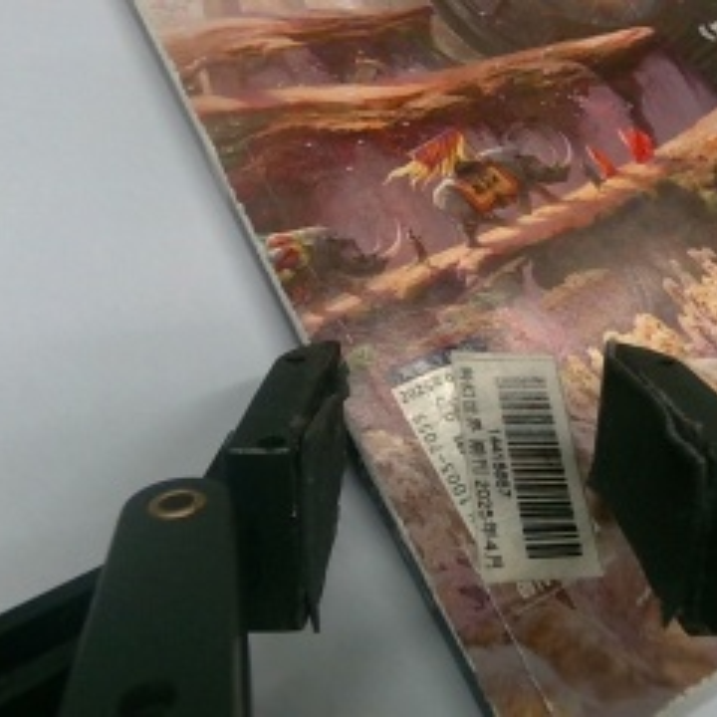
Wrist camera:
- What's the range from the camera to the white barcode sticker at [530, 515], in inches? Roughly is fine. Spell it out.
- Four inches.
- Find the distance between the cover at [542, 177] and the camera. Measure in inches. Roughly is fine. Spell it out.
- Six inches.
